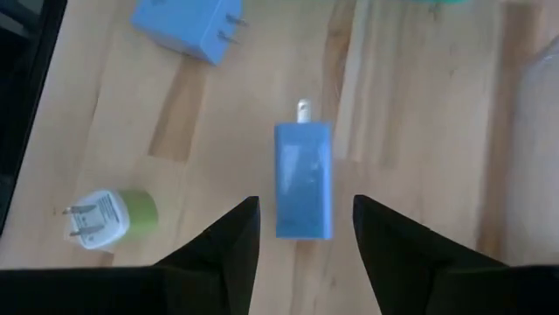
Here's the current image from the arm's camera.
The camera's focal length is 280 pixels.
Tell me whether the green-and-white plug sits left of the fingers.
A) Yes B) No
A
Fingertips: closer than 15 millimetres to the long blue block?
A) No B) Yes
A
How far ahead along the tool axis is the green-and-white plug from the TCP?
A) 20 millimetres B) 153 millimetres C) 40 millimetres D) 78 millimetres
C
Am I supposed to move up or down in my camera frame to point at the green-and-white plug?
A) down B) up
A
